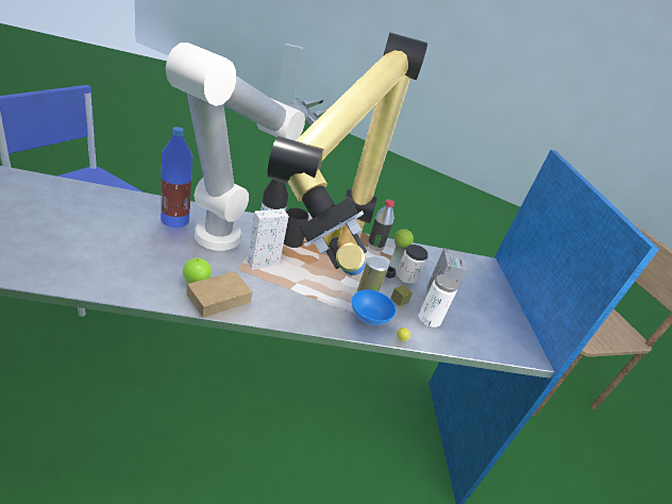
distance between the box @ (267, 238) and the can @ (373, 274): 0.32 metres.
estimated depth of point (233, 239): 1.41 metres.
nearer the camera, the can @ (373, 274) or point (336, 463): The can @ (373, 274).
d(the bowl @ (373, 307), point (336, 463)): 0.77 metres.
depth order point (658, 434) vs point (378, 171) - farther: Point (658, 434).
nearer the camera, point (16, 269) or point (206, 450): Point (16, 269).
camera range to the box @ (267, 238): 1.32 metres.
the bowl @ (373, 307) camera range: 1.34 metres.
